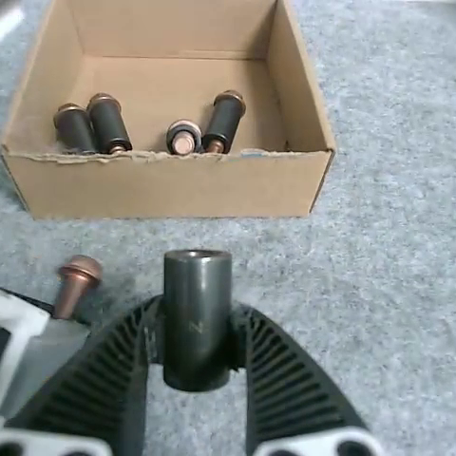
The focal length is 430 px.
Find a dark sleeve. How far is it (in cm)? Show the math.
Pixel: (197, 313)
Opposite edges: (164, 321), (230, 320)
Size in pixels = √((230 - 164)² + (321 - 320)²) = 66 px
Physical size ≈ 1.9 cm
Depth = focal length × physical size / size in pixels = 430 × 1.9 / 66 = 12.4 cm
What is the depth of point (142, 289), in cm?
20.8
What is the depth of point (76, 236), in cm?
22.5
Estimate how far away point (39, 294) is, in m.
0.203
